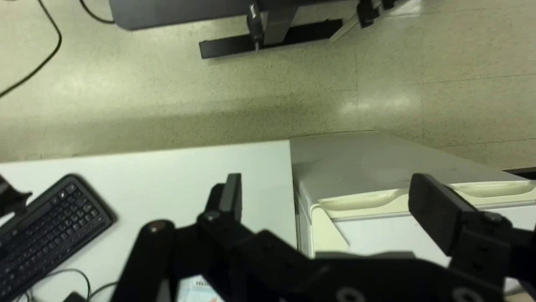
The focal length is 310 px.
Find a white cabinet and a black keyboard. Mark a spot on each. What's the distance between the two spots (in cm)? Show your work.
White cabinet: at (385, 235), depth: about 60.8 cm
Black keyboard: at (54, 235), depth: about 71.5 cm
Gap in the image plane: about 73.0 cm
Depth gap = 71.5 - 60.8 = 10.7 cm
Straight-line distance = sqrt(gap in the image plane^2 + depth gap^2) = sqrt(73.0^2 + 10.7^2) = 73.8 cm
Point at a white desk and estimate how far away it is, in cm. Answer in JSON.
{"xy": [176, 172], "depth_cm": 71.9}
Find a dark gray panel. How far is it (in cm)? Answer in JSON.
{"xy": [180, 12], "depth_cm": 48.5}
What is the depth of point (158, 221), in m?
0.109
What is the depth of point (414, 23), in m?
1.345
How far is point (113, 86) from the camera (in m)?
1.395
